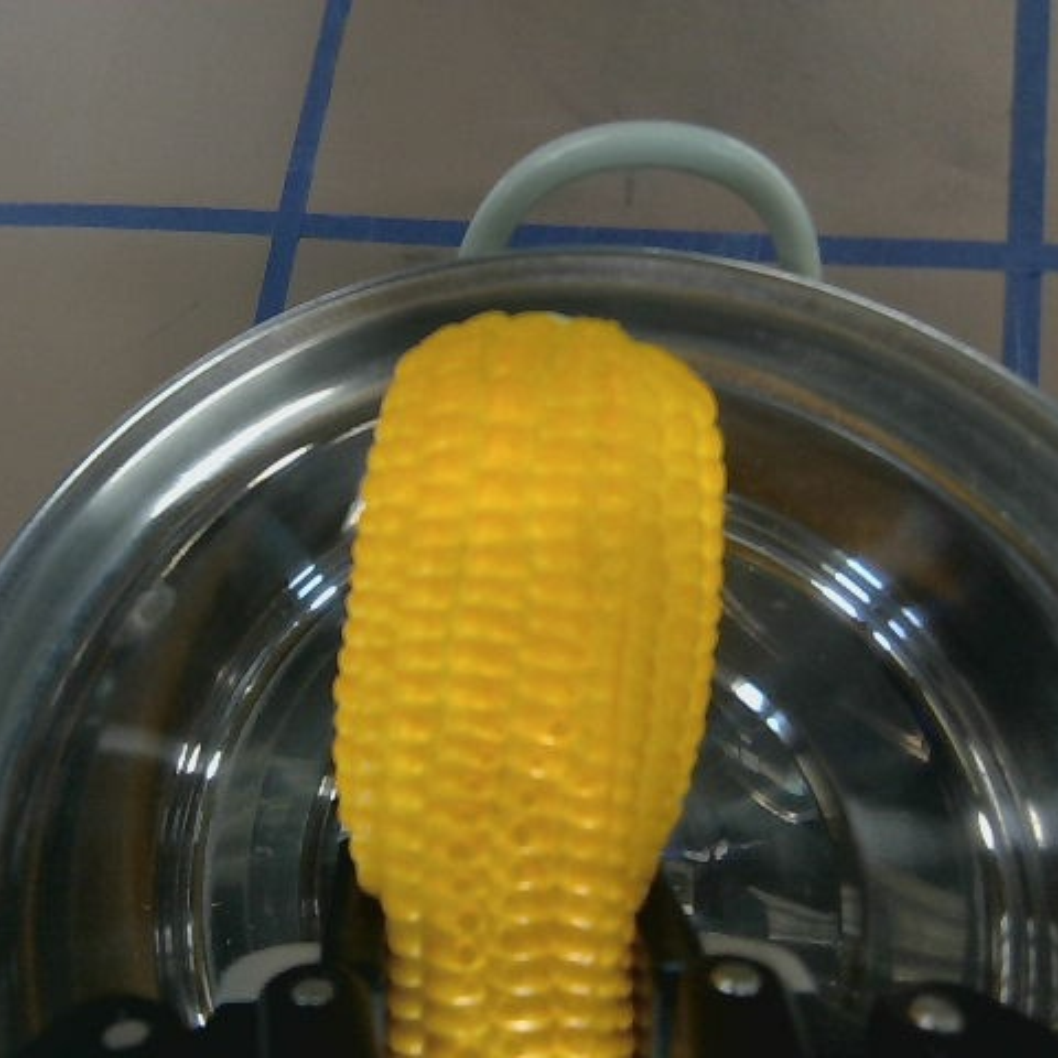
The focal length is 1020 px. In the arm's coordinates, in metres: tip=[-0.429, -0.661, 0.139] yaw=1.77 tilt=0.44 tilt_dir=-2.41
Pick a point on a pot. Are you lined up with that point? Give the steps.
Pot: pixel (873, 627)
Spot straight below the gripper: (490, 898)
Error right in the picture ≈ 0.072 m
Error up in the picture ≈ 0.049 m
Picture right, in the arm's axes = (cos(yaw), sin(yaw)) = (cos(1.77), sin(1.77)) = (-0.198, 0.980)
Picture up, in the arm's axes = (-sin(yaw), cos(yaw)) = (-0.980, -0.198)
Move = error right × picture right + error up × picture up = 0.072 × (-0.198, 0.980) + 0.049 × (-0.980, -0.198) = (-0.062, 0.061) m
New position = tip + move = (-0.429, -0.661) + (-0.062, 0.061) = (-0.491, -0.600) m
Length of the move = √((-0.062)² + 0.061²) = 0.087 m
Lined up (within 0.02 m)? 0.087 ≥ 0.02, so no
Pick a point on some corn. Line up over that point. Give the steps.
Corn: pixel (541, 549)
Spot straight below the gripper: (490, 898)
Error right in the picture ≈ 0.015 m
Error up in the picture ≈ 0.047 m
Picture right, in the arm's axes = (cos(yaw), sin(yaw)) = (cos(1.77), sin(1.77)) = (-0.198, 0.980)
Picture up, in the arm's axes = (-sin(yaw), cos(yaw)) = (-0.980, -0.198)
Move = error right × picture right + error up × picture up = 0.015 × (-0.198, 0.980) + 0.047 × (-0.980, -0.198) = (-0.049, 0.005) m
New position = tip + move = (-0.429, -0.661) + (-0.049, 0.005) = (-0.478, -0.656) m
Length of the move = √((-0.049)² + 0.005²) = 0.049 m
Already lined up (within 0.02 m)? 0.049 ≥ 0.02, so no
